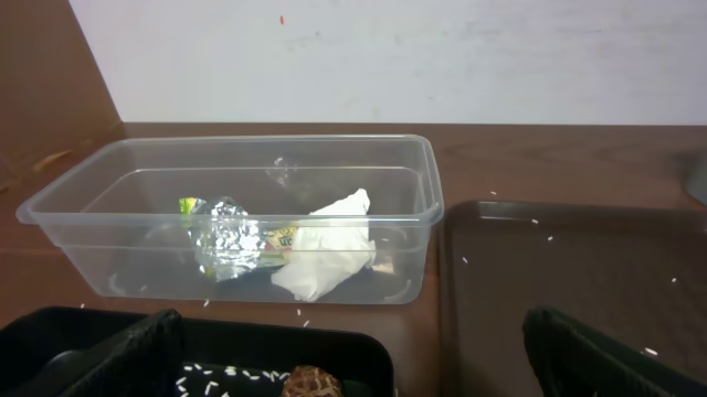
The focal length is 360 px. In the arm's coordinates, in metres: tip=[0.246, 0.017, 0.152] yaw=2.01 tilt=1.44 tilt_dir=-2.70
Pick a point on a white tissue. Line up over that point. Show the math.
White tissue: at (326, 248)
Where the gripper would land: below the image
Gap right in the image ≈ -0.024 m
Gap up in the image ≈ 0.137 m
Image right, in the arm's axes = (cos(yaw), sin(yaw)) = (cos(2.01), sin(2.01)) = (-0.425, 0.905)
Image up, in the arm's axes = (-sin(yaw), cos(yaw)) = (-0.905, -0.425)
Move = gap right × image right + gap up × image up = -0.024 × (-0.425, 0.905) + 0.137 × (-0.905, -0.425) = (-0.114, -0.080) m
Goal = tip + move = (0.246, 0.017) + (-0.114, -0.080) = (0.132, -0.063) m
Length of the move = √((-0.114)² + (-0.080)²) = 0.139 m
Lined up to begin with (within 0.02 m)? 0.139 ≥ 0.02, so no
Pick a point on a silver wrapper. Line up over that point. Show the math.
Silver wrapper: at (227, 238)
Where the gripper would land: below the image
Gap right in the image ≈ -0.096 m
Gap up in the image ≈ 0.139 m
Image right, in the arm's axes = (cos(yaw), sin(yaw)) = (cos(2.01), sin(2.01)) = (-0.425, 0.905)
Image up, in the arm's axes = (-sin(yaw), cos(yaw)) = (-0.905, -0.425)
Move = gap right × image right + gap up × image up = -0.096 × (-0.425, 0.905) + 0.139 × (-0.905, -0.425) = (-0.085, -0.146) m
Goal = tip + move = (0.246, 0.017) + (-0.085, -0.146) = (0.161, -0.129) m
Length of the move = √((-0.085)² + (-0.146)²) = 0.169 m
Lined up to begin with (within 0.02 m)? 0.169 ≥ 0.02, so no
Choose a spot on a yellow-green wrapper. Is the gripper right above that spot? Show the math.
Yellow-green wrapper: at (281, 238)
Where the gripper would land: below the image
Gap right in the image ≈ -0.056 m
Gap up in the image ≈ 0.137 m
Image right, in the arm's axes = (cos(yaw), sin(yaw)) = (cos(2.01), sin(2.01)) = (-0.425, 0.905)
Image up, in the arm's axes = (-sin(yaw), cos(yaw)) = (-0.905, -0.425)
Move = gap right × image right + gap up × image up = -0.056 × (-0.425, 0.905) + 0.137 × (-0.905, -0.425) = (-0.100, -0.109) m
Goal = tip + move = (0.246, 0.017) + (-0.100, -0.109) = (0.146, -0.092) m
Length of the move = √((-0.100)² + (-0.109)²) = 0.148 m
Lined up (within 0.02 m)? 0.148 ≥ 0.02, so no
